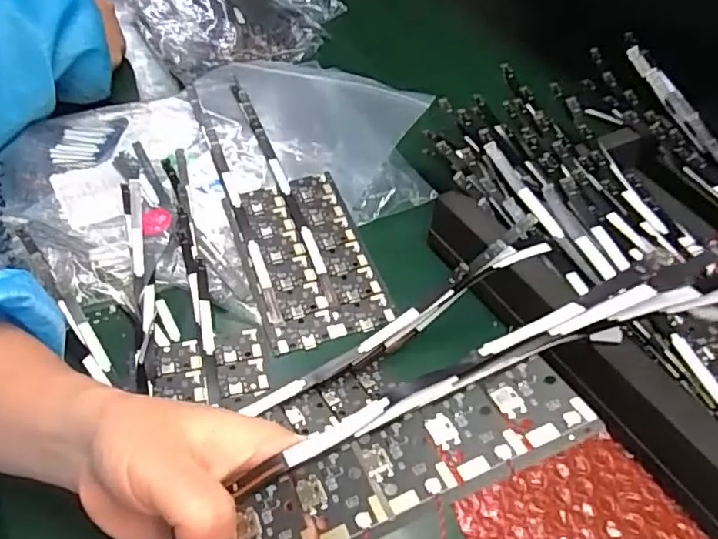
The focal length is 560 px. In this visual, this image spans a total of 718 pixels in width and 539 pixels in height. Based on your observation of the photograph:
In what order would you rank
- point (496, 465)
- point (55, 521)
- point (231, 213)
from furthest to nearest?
point (231, 213), point (55, 521), point (496, 465)

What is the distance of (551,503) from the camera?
260 millimetres

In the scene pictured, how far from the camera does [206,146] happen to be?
0.43m

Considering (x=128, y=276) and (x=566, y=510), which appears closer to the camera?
(x=566, y=510)

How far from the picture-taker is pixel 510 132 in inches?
15.57

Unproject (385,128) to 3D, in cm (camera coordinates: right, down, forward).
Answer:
(1.7, -10.7, 46.1)

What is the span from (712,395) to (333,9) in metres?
0.53

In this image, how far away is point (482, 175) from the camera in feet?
1.20

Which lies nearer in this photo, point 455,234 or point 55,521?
point 55,521

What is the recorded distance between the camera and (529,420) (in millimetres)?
172

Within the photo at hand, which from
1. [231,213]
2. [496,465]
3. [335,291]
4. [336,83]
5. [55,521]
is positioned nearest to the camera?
[496,465]

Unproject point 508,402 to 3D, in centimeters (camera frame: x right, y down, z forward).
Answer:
(4.5, 4.2, 17.6)

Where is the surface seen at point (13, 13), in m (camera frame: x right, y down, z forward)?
(-0.269, -0.196, 0.430)

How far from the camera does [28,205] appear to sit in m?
0.39

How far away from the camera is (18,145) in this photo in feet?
1.44

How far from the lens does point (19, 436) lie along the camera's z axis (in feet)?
0.69

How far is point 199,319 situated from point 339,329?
0.277 ft

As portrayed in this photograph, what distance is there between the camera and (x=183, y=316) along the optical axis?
353 mm

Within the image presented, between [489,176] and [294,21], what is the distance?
35.2cm

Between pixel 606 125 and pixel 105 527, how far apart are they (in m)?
0.40

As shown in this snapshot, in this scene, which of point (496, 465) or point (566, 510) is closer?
point (496, 465)

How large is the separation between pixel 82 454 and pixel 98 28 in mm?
417
